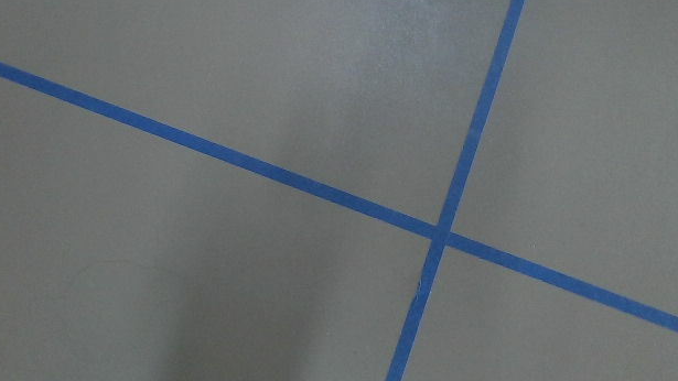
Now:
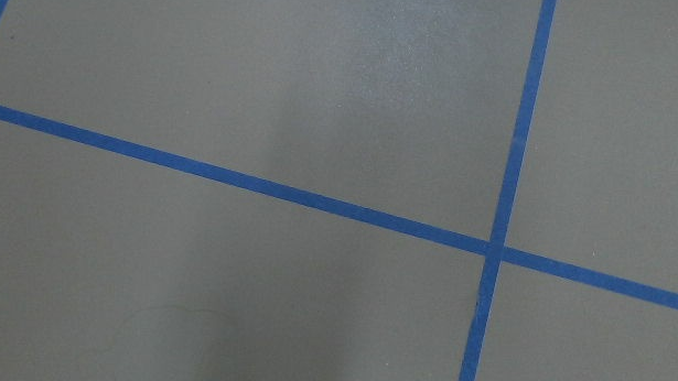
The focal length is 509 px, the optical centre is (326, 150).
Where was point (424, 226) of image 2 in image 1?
[376, 205]
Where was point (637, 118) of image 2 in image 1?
[589, 121]
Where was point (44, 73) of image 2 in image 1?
[21, 25]
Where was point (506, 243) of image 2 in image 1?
[452, 229]
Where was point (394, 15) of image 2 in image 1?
[367, 1]
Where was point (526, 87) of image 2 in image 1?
[487, 82]
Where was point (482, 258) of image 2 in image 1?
[428, 241]
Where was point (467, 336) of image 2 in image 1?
[406, 313]
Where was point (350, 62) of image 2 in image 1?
[320, 42]
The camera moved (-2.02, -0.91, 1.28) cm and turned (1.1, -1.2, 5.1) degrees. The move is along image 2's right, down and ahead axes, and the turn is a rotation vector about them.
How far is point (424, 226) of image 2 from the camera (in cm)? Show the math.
Same point in image 1: (376, 205)
Lens distortion: small
With the camera's turn undone = (376, 205) rotated by (-1.1, 1.2, -5.1) degrees = (392, 210)
Parallax in x = 392 - 424 = -32 px
Pixels from centre = 392 - 326 = 66 px
Depth = (focal length * move right - pixels from centre * move ahead) / parallax = (509 * (-2.02) - 66 * 1.28) / (-32) = (-1028.18 - 84.48) / (-32) = -1112.66 / (-32) = 34.8 cm
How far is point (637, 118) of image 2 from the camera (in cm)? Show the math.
Same point in image 1: (589, 121)
Lens distortion: small
With the camera's turn undone = (589, 121) rotated by (-1.1, 1.2, -5.1) degrees = (599, 107)
Parallax in x = 599 - 637 = -38 px
Pixels from centre = 599 - 326 = 273 px
Depth = (focal length * move right - pixels from centre * move ahead) / parallax = (509 * (-2.02) - 273 * 1.28) / (-38) = (-1028.18 - 349.44) / (-38) = -1377.62 / (-38) = 36.3 cm
